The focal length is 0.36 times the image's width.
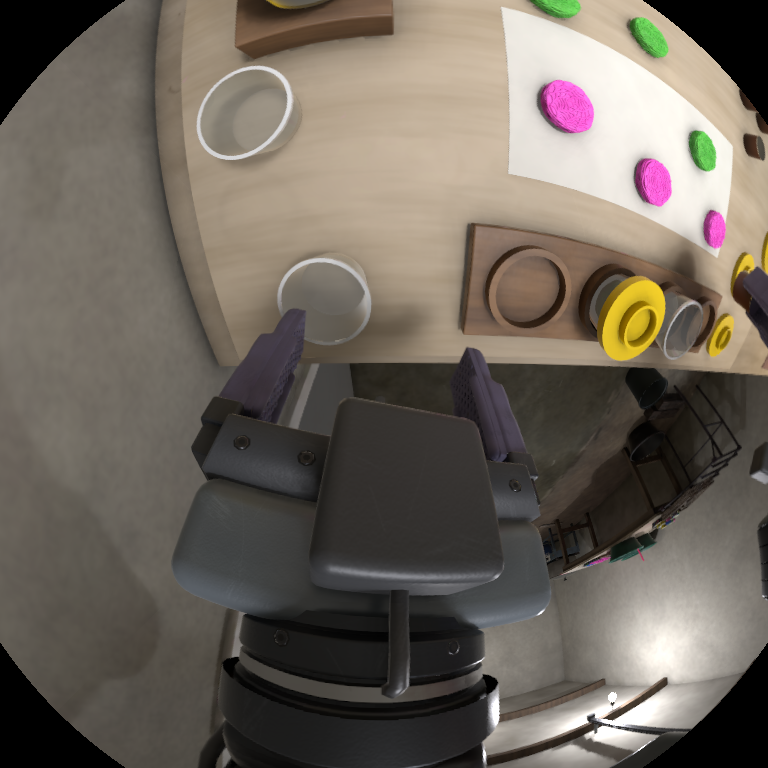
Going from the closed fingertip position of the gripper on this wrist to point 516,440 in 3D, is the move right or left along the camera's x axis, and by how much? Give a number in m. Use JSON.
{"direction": "right", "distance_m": 0.054}

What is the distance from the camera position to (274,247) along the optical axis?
20.9 cm

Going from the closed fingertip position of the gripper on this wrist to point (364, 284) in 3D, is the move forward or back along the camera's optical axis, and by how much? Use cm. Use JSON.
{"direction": "forward", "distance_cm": 3.3}

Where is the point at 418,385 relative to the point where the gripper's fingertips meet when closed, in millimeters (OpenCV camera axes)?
(171, 28, 1219)

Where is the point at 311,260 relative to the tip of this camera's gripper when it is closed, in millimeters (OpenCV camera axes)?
(-50, -66, 21)

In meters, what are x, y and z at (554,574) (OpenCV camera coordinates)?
(2.196, 2.454, 2.527)

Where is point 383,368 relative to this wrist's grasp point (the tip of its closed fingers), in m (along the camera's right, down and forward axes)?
(-0.002, -0.053, 1.158)

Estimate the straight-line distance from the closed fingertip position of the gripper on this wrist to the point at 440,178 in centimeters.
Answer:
14.3

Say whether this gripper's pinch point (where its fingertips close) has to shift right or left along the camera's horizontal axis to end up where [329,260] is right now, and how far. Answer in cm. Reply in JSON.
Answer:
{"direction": "left", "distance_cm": 3.7}

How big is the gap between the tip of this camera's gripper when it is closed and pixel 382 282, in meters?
0.099

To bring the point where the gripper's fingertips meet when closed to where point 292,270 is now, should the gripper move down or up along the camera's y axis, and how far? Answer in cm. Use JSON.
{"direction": "up", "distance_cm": 6.1}

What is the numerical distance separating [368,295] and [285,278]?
6.3cm

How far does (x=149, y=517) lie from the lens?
17.2 centimetres

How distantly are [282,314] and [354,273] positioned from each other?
0.222 ft

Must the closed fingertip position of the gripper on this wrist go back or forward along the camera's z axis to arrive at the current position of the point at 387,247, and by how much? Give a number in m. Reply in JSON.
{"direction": "forward", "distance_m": 0.052}

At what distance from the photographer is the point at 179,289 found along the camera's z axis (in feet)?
0.744

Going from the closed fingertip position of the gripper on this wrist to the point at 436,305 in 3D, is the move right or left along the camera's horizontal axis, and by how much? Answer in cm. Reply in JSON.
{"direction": "right", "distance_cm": 4.8}

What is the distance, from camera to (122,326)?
0.157 m

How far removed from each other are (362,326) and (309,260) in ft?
0.213

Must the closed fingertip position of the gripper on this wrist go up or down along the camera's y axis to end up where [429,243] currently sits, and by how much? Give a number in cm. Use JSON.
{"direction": "up", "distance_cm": 9.4}
